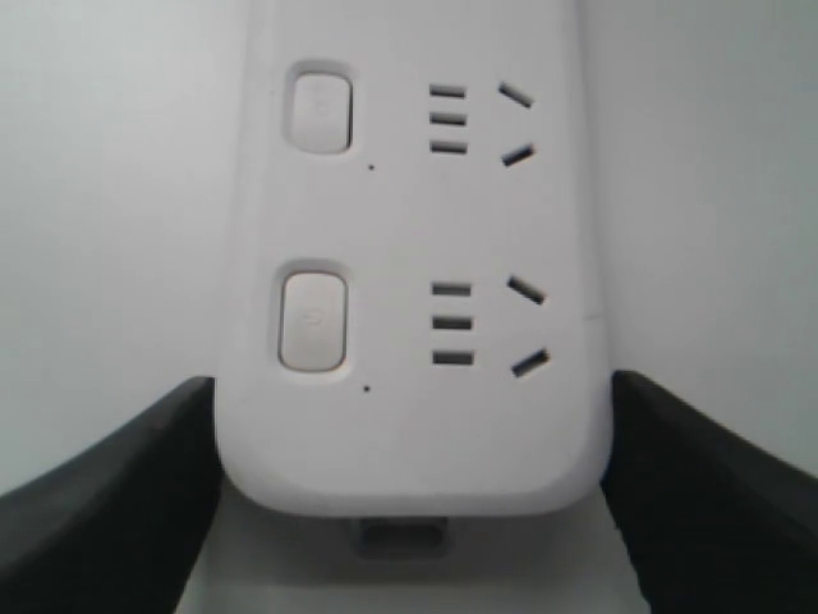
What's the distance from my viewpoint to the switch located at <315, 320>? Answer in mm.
Around 108 millimetres.

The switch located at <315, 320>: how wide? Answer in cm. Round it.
Somewhere near 1 centimetre.

